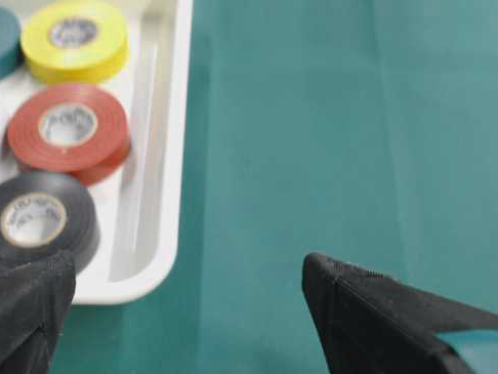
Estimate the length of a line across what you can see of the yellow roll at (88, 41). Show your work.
Real size ~ 7.5 cm
Edge pixels: (20, 43), (126, 40)
Size in the image = sqrt((126 - 20)**2 + (43 - 40)**2) = 106 px
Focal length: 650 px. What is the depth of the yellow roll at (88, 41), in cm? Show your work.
Distance = focal length * real size / size in the image = 650 * 7.5 / 106 = 46.0 cm
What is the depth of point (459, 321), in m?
0.106
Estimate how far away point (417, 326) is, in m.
0.105
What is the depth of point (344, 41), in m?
0.470
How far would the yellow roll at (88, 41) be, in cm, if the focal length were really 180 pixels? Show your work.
Distance = focal length * real size / size in the image = 180 * 7.5 / 106 = 12.7 cm
